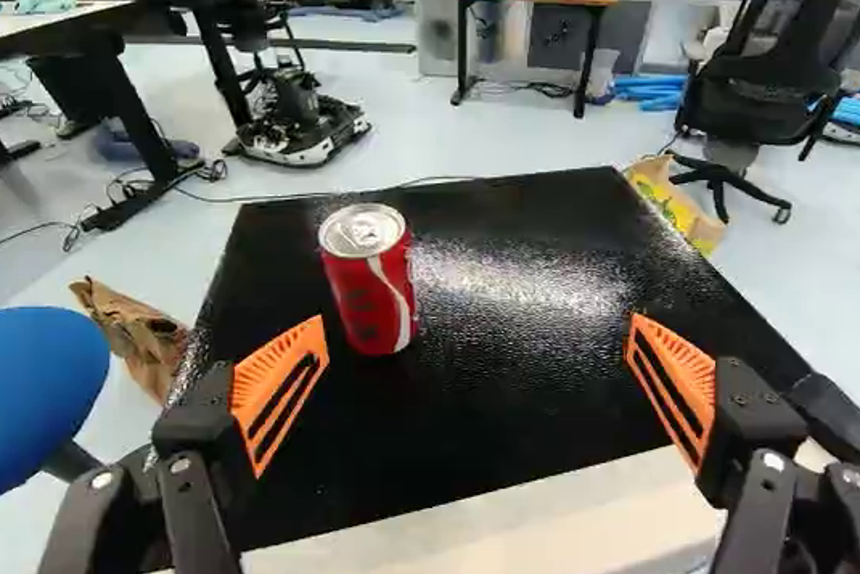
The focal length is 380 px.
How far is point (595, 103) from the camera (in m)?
2.804
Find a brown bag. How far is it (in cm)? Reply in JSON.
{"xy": [148, 338], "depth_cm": 90.4}
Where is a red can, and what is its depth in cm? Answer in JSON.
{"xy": [367, 237], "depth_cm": 25.2}
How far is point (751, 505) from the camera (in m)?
0.094
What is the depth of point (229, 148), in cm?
211.0
